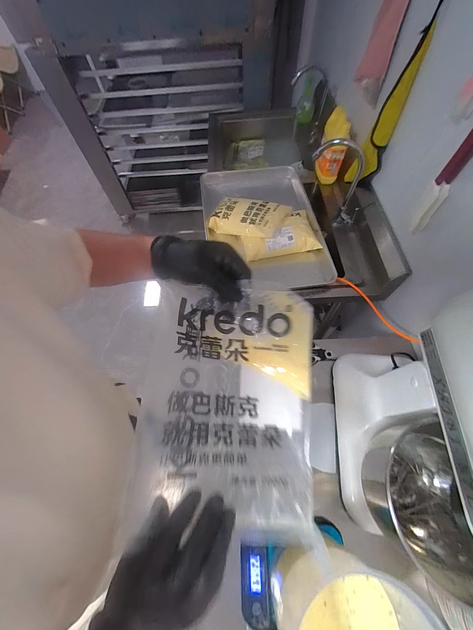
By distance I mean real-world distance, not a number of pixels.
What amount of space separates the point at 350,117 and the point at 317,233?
1.250 feet

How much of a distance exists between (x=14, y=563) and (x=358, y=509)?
59.4cm

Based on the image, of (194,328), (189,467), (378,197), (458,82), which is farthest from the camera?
(378,197)

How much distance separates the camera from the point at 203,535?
0.236 meters

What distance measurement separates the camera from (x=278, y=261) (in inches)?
34.30

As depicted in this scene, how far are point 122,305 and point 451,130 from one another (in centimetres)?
169.1

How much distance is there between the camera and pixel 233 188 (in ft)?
3.471

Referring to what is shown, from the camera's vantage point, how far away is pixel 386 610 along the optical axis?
0.349 metres

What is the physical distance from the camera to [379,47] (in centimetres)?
64.8

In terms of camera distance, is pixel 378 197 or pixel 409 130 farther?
pixel 378 197

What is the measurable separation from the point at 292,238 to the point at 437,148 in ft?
1.313

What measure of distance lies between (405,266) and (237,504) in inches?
28.01

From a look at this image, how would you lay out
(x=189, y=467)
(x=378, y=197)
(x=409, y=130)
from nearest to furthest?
(x=189, y=467) < (x=409, y=130) < (x=378, y=197)

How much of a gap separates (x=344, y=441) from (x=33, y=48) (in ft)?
6.709

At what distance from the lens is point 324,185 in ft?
3.357

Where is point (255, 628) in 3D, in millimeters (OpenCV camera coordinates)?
(34, 563, 442)

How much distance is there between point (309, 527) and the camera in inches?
11.10

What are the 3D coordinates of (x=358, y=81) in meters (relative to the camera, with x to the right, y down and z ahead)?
(0.352, -0.673, 0.708)

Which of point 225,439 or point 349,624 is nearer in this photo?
point 225,439

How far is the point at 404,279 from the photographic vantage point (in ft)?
2.349

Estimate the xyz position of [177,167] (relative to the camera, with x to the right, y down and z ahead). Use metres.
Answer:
(-0.440, -1.100, 1.834)

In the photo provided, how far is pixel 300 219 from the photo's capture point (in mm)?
852

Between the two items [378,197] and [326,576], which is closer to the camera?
[326,576]
